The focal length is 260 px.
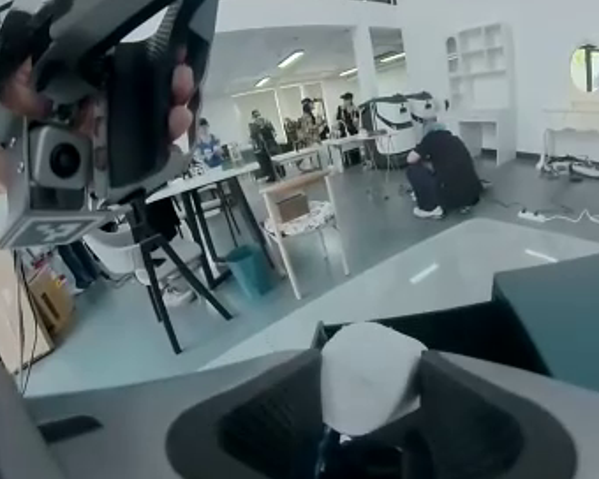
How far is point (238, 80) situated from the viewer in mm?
5100

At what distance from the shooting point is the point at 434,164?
1824 mm

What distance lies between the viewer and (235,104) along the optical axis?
5444 mm

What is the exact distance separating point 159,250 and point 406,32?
481.7cm

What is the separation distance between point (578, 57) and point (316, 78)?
476.4cm

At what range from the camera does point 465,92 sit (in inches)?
119.04

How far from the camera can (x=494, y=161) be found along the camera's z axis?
2.904 meters

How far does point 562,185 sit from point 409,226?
1.736 m

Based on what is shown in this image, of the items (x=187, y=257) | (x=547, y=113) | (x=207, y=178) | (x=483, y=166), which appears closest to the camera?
(x=187, y=257)

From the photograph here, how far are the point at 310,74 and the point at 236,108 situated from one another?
5.668ft

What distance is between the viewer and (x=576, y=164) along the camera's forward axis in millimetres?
1852

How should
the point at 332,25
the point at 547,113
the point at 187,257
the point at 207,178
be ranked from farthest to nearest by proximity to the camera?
the point at 332,25
the point at 547,113
the point at 207,178
the point at 187,257

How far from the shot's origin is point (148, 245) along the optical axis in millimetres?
1265

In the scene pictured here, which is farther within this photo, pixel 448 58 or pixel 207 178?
pixel 448 58

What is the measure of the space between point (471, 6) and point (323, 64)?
307.6 cm

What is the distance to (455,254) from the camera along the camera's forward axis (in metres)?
0.349

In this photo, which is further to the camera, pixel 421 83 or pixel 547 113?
pixel 421 83

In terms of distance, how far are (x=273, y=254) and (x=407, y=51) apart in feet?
13.735

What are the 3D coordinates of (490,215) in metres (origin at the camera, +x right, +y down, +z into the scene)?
(1.501, -0.179, 1.735)

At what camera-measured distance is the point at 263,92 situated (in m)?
5.502

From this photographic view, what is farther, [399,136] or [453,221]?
[399,136]

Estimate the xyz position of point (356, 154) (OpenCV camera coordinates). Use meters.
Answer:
(0.974, -1.531, 4.507)

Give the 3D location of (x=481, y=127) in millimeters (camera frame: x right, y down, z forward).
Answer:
(2651, -1704, 3124)
